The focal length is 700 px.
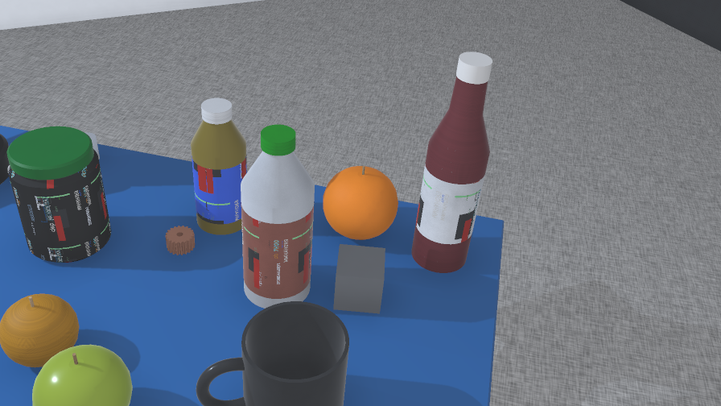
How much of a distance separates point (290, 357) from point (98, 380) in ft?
0.522

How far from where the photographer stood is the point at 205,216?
0.751 meters

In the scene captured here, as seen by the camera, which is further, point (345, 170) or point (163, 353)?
point (345, 170)

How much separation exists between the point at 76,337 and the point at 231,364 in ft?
0.536

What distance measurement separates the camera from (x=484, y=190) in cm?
214.2

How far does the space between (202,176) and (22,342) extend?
23.5 centimetres

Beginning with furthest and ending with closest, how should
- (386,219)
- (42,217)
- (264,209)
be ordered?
1. (386,219)
2. (42,217)
3. (264,209)

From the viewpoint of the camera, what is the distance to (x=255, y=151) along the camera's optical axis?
2220 millimetres

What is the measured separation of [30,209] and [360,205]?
1.043ft

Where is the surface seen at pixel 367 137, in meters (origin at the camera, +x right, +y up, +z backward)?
(0.023, 0.219, -2.337)

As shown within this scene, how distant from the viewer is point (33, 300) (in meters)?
0.588

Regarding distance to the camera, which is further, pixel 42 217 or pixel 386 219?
pixel 386 219

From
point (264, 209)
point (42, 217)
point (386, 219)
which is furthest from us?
point (386, 219)

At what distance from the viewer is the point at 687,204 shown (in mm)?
2167

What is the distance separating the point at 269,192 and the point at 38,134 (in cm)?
25.3

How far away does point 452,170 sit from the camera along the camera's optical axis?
0.663 m

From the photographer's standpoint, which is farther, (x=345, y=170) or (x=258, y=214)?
(x=345, y=170)

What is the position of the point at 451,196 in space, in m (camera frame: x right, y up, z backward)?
(0.089, 0.006, -0.681)

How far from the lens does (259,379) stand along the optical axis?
51.7 cm

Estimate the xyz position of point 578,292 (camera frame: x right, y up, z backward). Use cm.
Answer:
(56.4, -22.9, -180.9)

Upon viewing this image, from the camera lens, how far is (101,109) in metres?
2.352

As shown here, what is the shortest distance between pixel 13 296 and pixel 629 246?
170.2cm

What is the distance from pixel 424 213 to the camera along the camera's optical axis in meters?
0.710
